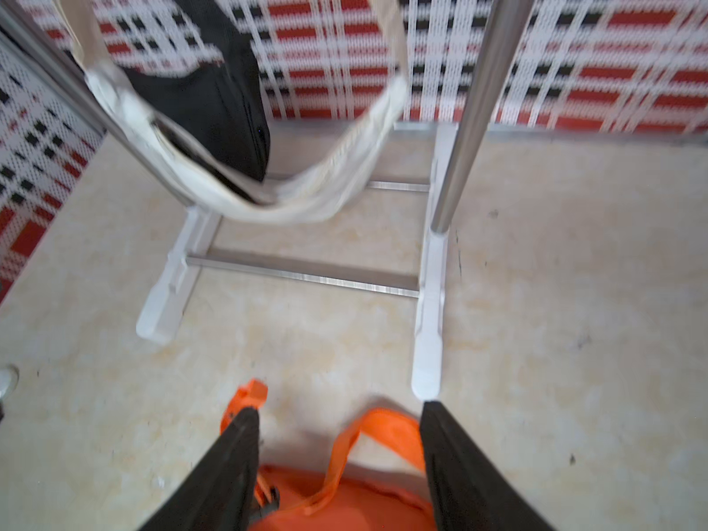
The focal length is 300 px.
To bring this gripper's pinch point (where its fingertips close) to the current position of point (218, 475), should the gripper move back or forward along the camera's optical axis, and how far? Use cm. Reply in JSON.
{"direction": "back", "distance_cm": 2.4}

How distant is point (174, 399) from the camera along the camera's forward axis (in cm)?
40.0

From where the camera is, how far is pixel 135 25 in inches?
19.32

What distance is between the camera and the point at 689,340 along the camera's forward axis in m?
0.378

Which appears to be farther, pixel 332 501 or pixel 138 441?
pixel 138 441

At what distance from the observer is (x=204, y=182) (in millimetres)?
253

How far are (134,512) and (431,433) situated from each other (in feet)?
1.496

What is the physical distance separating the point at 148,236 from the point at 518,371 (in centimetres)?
61.3

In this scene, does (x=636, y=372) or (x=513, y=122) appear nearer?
(x=636, y=372)

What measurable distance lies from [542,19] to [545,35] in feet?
0.077

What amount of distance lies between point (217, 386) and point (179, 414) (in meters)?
0.059

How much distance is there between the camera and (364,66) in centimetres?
51.8

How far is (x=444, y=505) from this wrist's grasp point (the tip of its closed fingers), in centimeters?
3.4

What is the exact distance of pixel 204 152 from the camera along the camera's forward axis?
0.257m

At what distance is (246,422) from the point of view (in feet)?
0.298

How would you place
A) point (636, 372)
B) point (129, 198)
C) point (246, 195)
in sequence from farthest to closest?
point (129, 198) → point (636, 372) → point (246, 195)

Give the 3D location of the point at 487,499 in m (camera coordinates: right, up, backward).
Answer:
(0.027, -0.045, -0.064)

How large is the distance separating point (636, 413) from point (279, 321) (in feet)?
1.443

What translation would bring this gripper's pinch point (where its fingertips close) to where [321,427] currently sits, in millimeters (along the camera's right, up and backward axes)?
(-37, -141, -279)

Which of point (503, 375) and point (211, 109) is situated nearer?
point (211, 109)

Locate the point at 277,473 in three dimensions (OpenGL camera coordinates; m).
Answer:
(-0.089, -0.222, -0.340)

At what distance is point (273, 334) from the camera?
16.76 inches

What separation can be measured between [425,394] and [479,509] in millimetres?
292

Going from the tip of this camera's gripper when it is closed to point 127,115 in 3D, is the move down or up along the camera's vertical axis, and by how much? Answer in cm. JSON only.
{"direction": "up", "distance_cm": 16.0}

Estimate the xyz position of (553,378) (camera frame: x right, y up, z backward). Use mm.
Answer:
(238, -127, -375)

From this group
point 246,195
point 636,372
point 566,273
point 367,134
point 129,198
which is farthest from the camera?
point 129,198

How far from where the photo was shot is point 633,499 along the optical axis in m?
0.325
